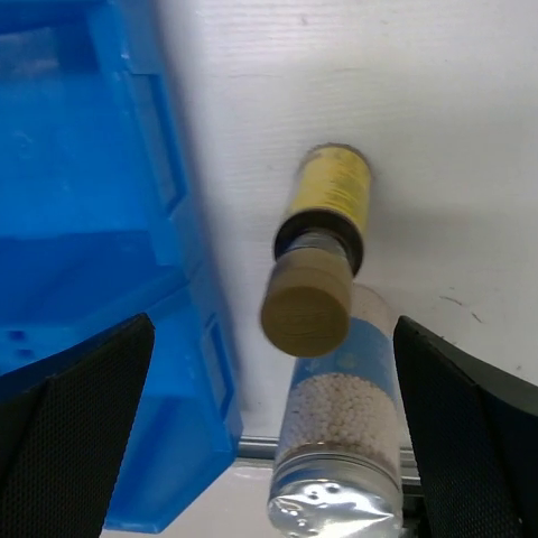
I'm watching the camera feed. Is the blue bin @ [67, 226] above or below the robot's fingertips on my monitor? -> Above.
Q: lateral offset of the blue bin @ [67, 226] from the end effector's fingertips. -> Left 150 mm.
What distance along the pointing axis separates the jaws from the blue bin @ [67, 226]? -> Roughly 135 mm.
